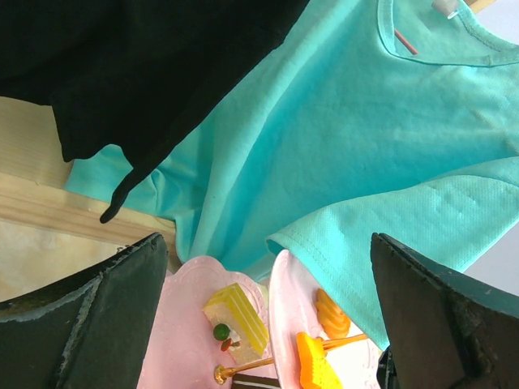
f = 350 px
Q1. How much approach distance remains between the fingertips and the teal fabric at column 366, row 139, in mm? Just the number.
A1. 153

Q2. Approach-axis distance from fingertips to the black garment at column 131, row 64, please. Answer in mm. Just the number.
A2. 159

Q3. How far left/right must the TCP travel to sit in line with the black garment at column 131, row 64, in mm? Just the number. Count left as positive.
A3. 102

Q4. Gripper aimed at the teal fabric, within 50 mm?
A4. No.

